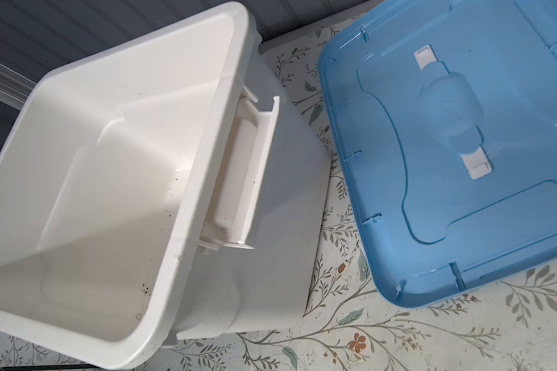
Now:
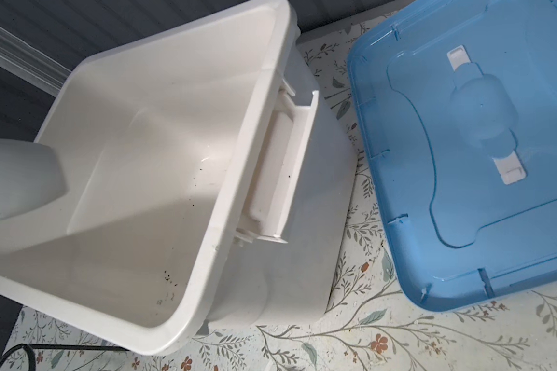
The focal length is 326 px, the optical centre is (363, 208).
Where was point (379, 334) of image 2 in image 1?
[357, 333]
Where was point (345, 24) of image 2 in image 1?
[315, 28]
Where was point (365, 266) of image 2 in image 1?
[341, 267]
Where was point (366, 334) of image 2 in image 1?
[345, 334]
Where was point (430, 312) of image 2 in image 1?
[406, 308]
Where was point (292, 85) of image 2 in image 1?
[254, 91]
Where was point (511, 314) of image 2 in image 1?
[482, 306]
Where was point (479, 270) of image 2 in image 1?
[450, 265]
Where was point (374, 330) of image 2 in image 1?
[353, 330]
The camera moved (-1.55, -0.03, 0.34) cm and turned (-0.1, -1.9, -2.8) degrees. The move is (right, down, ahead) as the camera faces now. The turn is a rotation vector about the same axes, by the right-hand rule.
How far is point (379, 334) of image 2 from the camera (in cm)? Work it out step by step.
Same point in image 1: (357, 333)
Lens distortion: small, but non-square pixels can throw off triangulation
Depth ≈ 29.6 cm
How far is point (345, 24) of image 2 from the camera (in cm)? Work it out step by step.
Same point in image 1: (315, 28)
Lens distortion: small, but non-square pixels can throw off triangulation
Depth ≈ 46.9 cm
